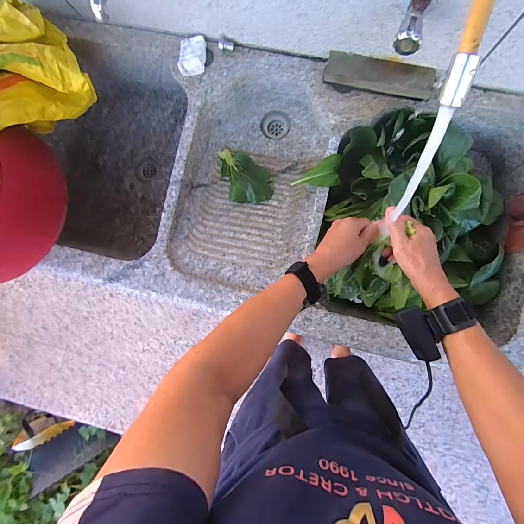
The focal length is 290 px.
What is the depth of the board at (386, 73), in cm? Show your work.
Opposite edges: (324, 67), (433, 86)
True size ~ 20.7 cm
Apparent size = sqrt((433 - 324)**2 + (86 - 67)**2) = 111 px
Distance from the camera = focal length * true size / apparent size = 290 * 20.7 / 111 = 54.1 cm
